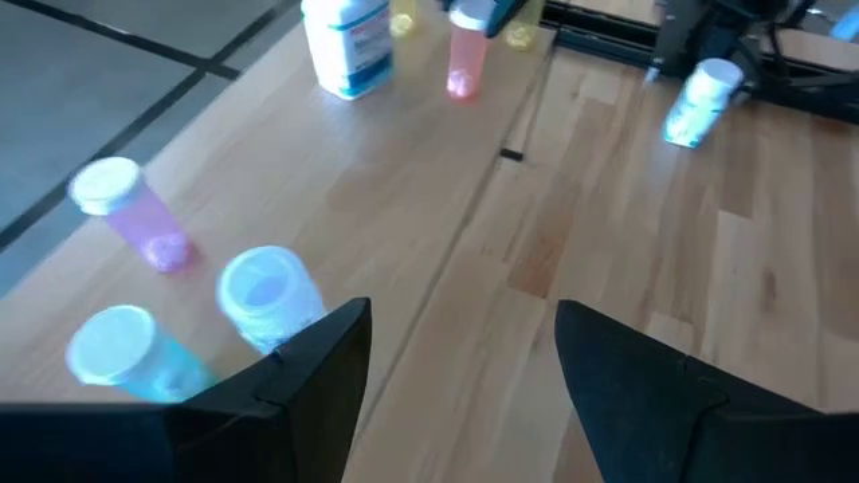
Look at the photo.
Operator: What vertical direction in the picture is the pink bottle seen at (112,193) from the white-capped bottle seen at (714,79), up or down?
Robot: down
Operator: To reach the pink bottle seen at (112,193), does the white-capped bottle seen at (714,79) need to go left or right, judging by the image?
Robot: left
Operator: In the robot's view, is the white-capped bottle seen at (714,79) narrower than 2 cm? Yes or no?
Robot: no
